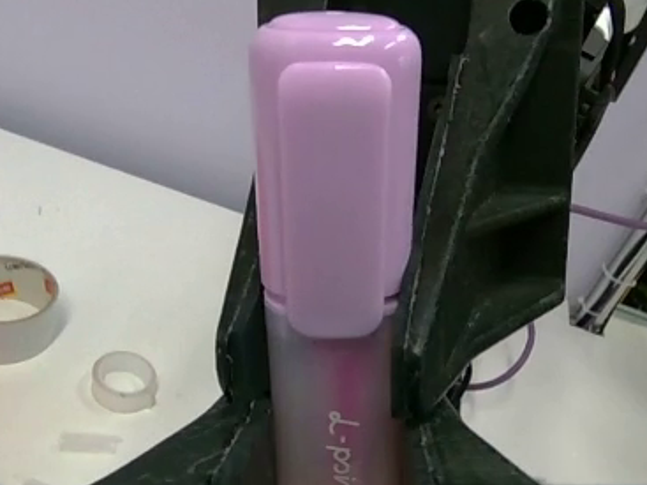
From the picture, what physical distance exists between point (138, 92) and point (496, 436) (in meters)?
0.553

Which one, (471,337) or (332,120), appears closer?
(332,120)

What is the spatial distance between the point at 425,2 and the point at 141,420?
47.1cm

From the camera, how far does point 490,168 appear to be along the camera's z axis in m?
0.132

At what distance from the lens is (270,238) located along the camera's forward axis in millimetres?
107

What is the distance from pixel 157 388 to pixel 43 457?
109mm

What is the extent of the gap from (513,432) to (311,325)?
61.3 cm

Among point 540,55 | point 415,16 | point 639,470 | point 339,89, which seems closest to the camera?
point 339,89

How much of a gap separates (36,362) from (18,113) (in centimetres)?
41.2

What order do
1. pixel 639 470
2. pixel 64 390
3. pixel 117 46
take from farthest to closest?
pixel 117 46 → pixel 639 470 → pixel 64 390

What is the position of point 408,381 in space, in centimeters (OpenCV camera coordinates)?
(1.4, 2.2, 11.0)

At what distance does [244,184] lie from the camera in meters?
0.868

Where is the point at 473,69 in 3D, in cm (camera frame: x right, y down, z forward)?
(2.9, -3.3, 13.4)

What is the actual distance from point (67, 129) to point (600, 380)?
70.1cm

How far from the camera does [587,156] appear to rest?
30.28 inches

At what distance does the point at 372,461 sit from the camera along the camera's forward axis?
0.391 feet

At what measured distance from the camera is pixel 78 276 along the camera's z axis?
0.674 meters

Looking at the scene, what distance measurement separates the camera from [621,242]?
81.4cm

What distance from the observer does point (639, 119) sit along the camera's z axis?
0.739 meters

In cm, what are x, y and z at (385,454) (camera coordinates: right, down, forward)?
(1.1, 3.8, 12.0)

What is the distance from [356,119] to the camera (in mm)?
96

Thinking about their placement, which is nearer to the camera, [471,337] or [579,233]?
[471,337]

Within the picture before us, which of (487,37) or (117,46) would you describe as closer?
(487,37)
